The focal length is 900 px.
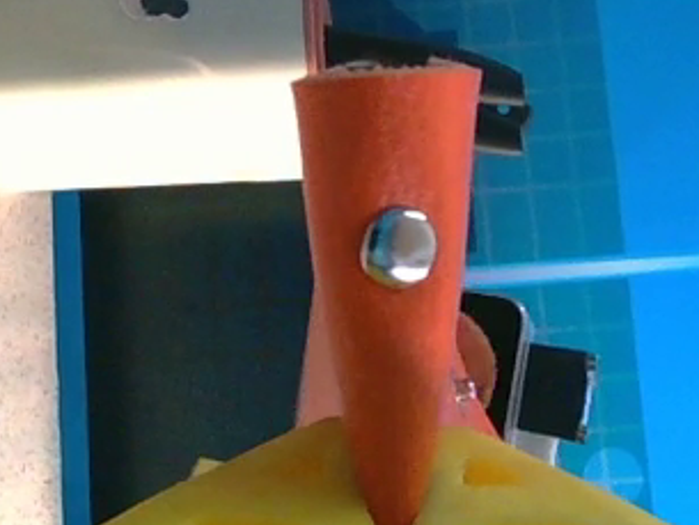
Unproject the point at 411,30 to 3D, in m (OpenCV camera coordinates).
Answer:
(0.049, -0.182, 0.688)

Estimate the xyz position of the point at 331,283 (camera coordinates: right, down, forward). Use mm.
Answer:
(-1, 2, 74)

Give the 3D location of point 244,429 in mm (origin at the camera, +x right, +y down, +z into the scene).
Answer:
(-79, 124, 694)

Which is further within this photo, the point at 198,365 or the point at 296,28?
the point at 198,365

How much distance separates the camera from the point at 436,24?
0.686 meters

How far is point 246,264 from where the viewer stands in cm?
69.6

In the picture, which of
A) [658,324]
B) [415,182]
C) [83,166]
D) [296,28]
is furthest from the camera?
[658,324]

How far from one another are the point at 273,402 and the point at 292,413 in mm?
16

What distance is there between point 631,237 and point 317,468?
24.70 inches

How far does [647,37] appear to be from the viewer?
2.200 feet

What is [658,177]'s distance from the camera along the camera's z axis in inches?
26.29

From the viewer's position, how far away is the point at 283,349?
0.692 m

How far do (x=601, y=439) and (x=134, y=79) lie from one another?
42.6cm

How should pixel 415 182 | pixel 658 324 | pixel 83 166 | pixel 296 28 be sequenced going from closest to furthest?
pixel 415 182 → pixel 296 28 → pixel 83 166 → pixel 658 324

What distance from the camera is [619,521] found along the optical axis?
7.2cm

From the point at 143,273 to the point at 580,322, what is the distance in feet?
1.103

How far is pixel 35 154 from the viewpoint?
1.690ft

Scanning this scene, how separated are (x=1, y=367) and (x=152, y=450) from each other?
0.188m

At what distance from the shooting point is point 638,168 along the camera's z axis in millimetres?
670

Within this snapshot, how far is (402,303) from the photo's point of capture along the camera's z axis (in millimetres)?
72

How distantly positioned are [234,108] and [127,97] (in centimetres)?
5.7

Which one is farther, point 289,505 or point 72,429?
point 72,429

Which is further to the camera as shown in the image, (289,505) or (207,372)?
(207,372)
